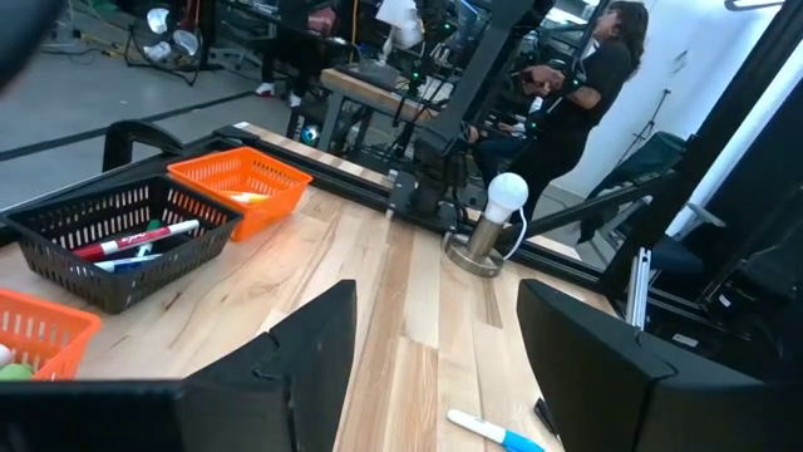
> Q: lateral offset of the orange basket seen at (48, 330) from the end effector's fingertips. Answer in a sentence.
To be in line with the orange basket seen at (48, 330), the fingertips should slide 23.6 cm left.
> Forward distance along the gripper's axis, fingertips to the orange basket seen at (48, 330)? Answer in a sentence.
Along the gripper's pointing direction, the orange basket seen at (48, 330) lies ahead of the fingertips by 12.0 cm.
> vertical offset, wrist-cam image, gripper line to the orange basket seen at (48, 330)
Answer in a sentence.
In the wrist view, the vertical jog that puts the tool tip in line with the orange basket seen at (48, 330) is 9.1 cm down.
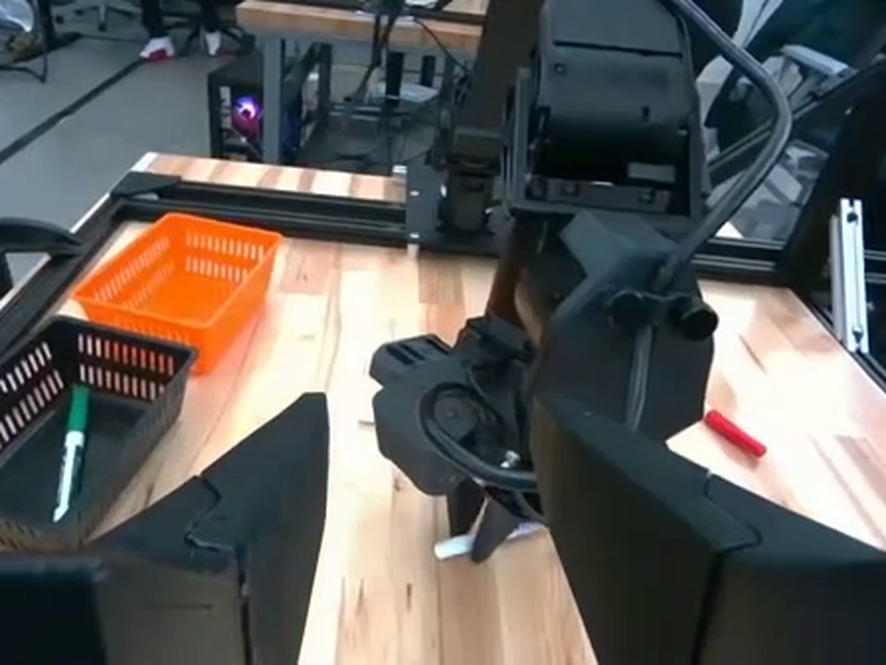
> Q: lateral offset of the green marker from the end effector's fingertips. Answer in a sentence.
To be in line with the green marker, the fingertips should slide 21.2 cm left.
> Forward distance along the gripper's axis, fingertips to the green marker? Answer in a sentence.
Along the gripper's pointing direction, the green marker lies ahead of the fingertips by 28.0 cm.
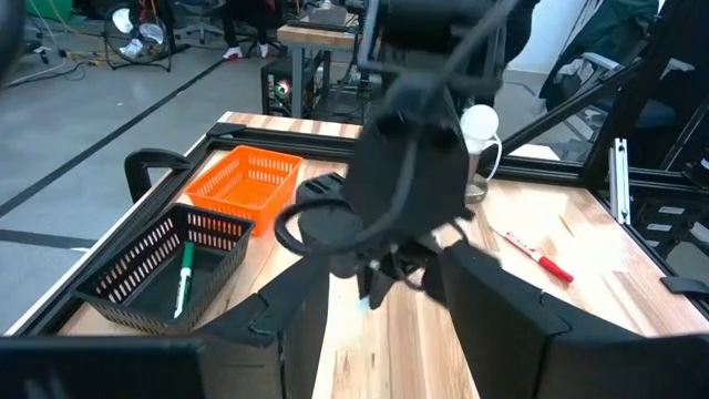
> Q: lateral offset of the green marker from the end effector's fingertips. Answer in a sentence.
To be in line with the green marker, the fingertips should slide 20.9 cm left.
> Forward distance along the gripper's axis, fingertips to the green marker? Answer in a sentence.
Along the gripper's pointing direction, the green marker lies ahead of the fingertips by 26.3 cm.
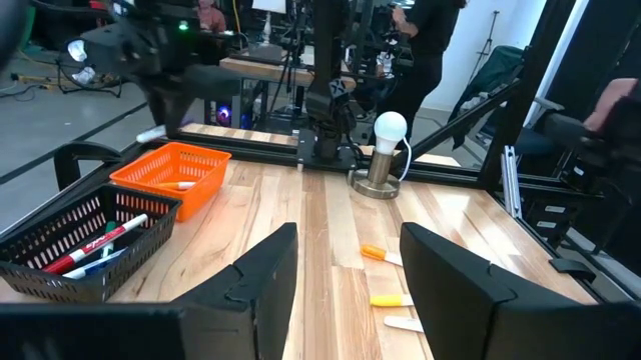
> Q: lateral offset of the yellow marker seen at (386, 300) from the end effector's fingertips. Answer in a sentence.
To be in line with the yellow marker seen at (386, 300), the fingertips should slide 6.2 cm right.
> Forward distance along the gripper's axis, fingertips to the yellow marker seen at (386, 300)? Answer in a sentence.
Along the gripper's pointing direction, the yellow marker seen at (386, 300) lies ahead of the fingertips by 20.9 cm.
